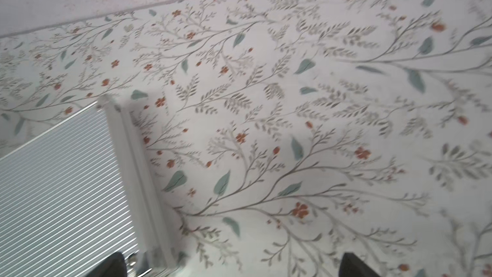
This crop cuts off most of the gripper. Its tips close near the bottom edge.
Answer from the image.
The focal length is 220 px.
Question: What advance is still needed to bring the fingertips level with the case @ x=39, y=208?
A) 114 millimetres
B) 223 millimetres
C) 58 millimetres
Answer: A) 114 millimetres

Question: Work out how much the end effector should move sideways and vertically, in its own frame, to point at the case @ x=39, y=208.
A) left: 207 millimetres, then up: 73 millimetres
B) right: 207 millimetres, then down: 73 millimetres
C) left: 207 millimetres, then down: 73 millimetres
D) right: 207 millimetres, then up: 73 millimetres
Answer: C) left: 207 millimetres, then down: 73 millimetres

